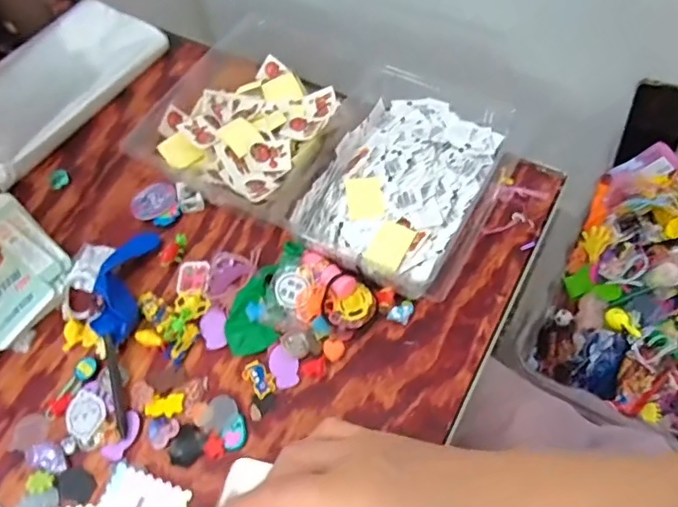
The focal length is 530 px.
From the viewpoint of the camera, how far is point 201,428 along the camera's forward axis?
407 mm

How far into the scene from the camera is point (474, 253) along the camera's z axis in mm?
467

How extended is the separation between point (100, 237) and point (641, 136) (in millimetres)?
771

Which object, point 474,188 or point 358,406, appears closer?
point 358,406

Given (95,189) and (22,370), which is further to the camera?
(95,189)

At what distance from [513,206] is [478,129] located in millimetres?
78

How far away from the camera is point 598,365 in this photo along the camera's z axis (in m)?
0.62

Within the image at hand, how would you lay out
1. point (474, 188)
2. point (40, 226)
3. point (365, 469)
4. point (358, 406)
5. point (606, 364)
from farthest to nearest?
point (606, 364), point (40, 226), point (474, 188), point (358, 406), point (365, 469)

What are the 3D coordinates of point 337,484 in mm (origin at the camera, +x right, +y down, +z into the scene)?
(-1, 105, 238)

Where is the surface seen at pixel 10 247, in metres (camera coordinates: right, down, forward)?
(-0.306, -0.006, 0.490)

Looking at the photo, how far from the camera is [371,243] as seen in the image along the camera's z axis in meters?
0.44

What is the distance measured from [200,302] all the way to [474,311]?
9.20 inches

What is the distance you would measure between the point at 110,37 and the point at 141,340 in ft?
1.23

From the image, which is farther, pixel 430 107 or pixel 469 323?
pixel 430 107

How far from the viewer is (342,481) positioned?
23.8 centimetres

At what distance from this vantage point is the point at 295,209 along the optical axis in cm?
45.7

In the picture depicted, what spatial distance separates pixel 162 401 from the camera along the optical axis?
1.379 feet

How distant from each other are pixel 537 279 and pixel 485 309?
0.762ft

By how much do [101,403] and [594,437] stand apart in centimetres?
42.8

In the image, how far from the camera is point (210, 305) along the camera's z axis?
45.1cm

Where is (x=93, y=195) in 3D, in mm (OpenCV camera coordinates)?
(-249, -59, 533)

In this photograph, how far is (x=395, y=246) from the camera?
43.8 cm

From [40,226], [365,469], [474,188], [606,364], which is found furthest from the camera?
[606,364]
